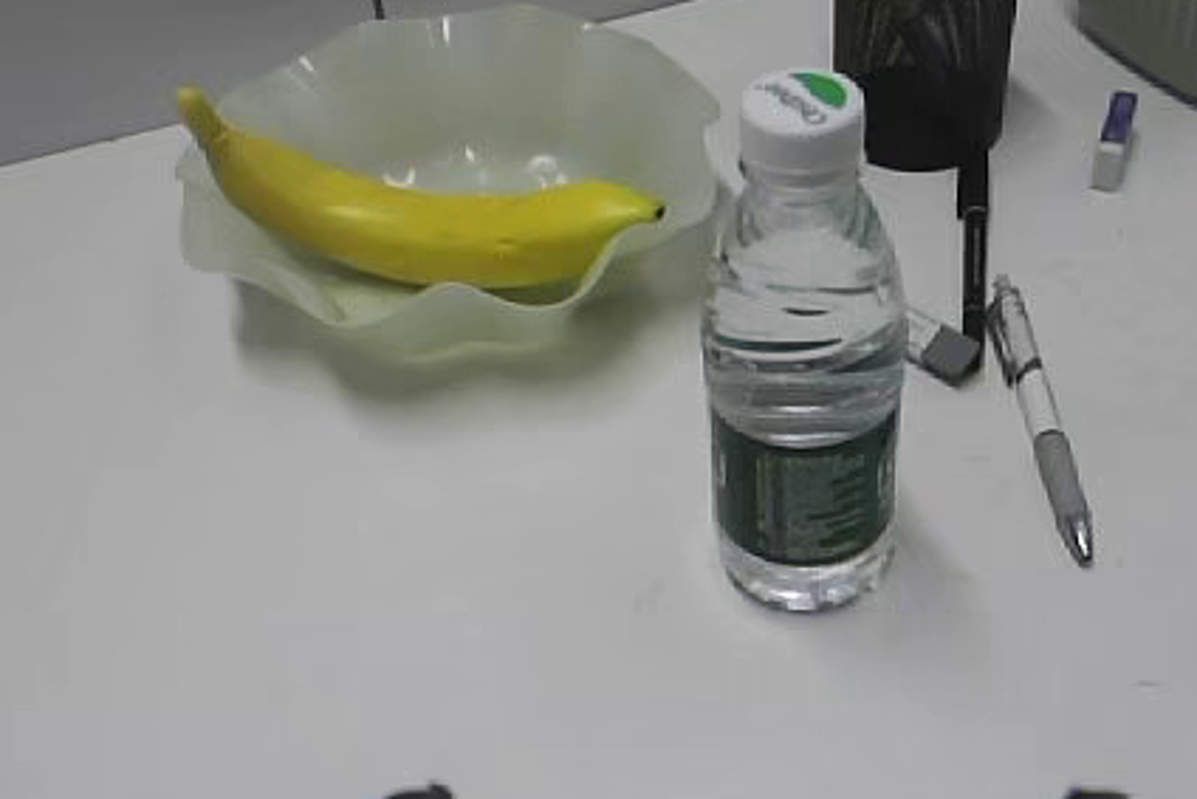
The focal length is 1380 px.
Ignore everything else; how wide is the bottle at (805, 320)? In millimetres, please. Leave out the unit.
55
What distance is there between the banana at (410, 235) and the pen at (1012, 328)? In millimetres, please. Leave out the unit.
236
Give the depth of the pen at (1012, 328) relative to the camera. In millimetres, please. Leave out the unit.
529
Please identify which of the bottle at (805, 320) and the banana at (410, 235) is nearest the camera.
bottle
